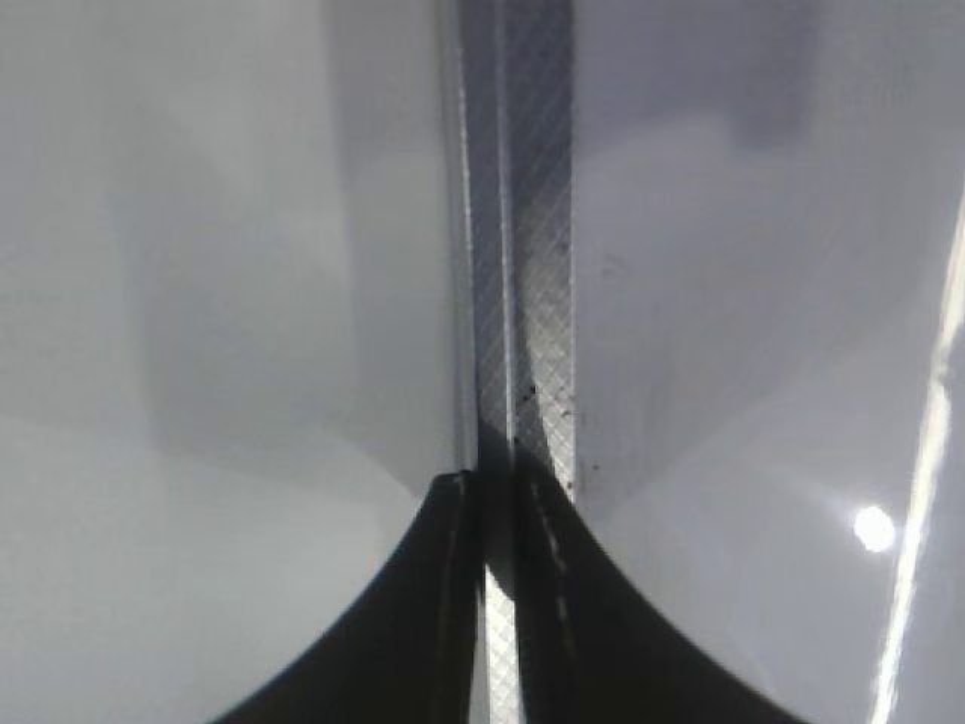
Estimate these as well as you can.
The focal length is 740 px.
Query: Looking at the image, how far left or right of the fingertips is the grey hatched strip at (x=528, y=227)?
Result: right by 4 millimeters
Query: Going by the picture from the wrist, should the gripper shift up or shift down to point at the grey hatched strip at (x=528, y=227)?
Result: up
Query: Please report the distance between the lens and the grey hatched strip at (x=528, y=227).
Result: 104 millimeters
